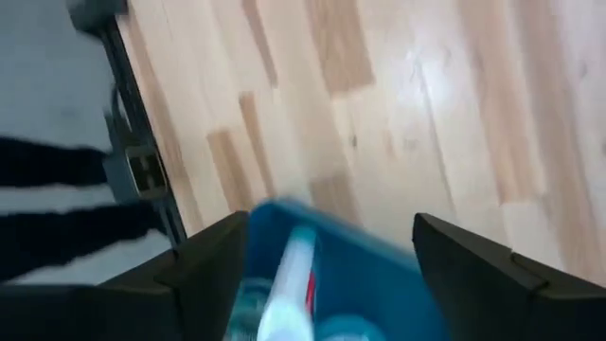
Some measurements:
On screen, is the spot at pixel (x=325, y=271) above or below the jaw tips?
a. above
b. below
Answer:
b
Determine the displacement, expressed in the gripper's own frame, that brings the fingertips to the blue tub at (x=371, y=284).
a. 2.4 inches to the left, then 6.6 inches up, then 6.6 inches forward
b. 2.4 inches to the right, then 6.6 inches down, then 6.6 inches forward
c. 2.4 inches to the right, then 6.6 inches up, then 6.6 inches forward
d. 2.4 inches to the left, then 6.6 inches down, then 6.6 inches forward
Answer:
b
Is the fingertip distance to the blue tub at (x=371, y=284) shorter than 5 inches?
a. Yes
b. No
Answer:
b
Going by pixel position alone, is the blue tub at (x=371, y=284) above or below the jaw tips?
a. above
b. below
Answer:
b
